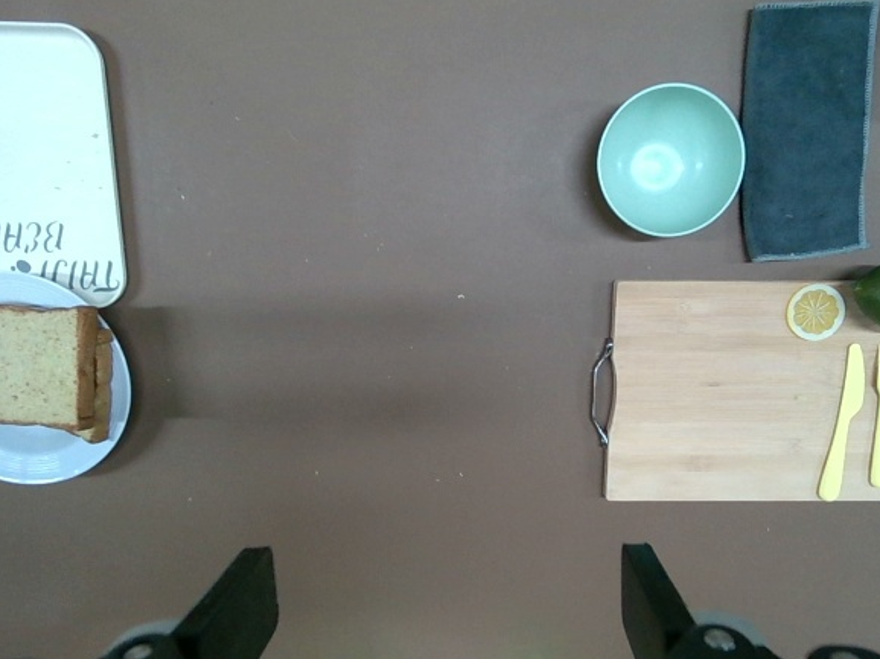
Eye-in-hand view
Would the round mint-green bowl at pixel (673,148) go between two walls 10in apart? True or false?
true
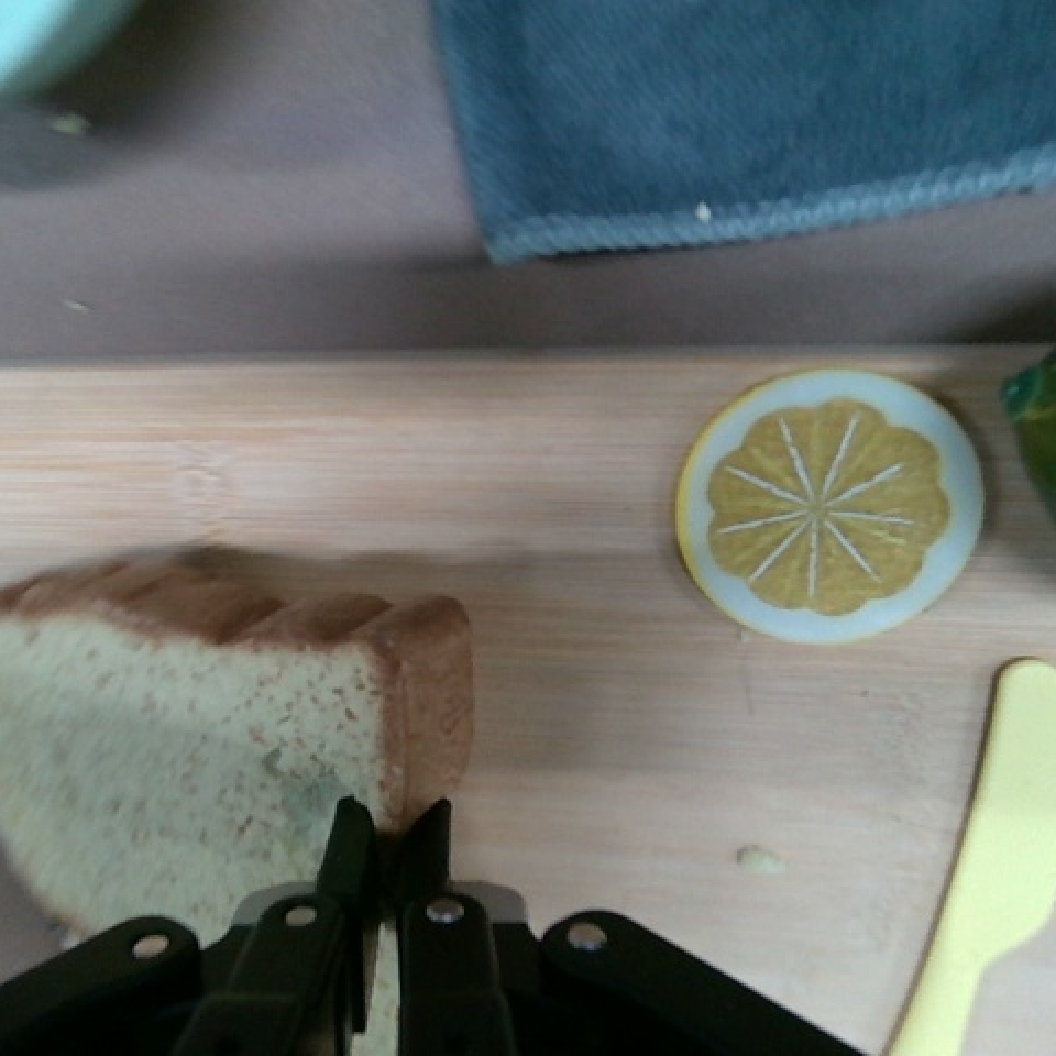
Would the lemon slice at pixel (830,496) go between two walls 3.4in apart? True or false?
true
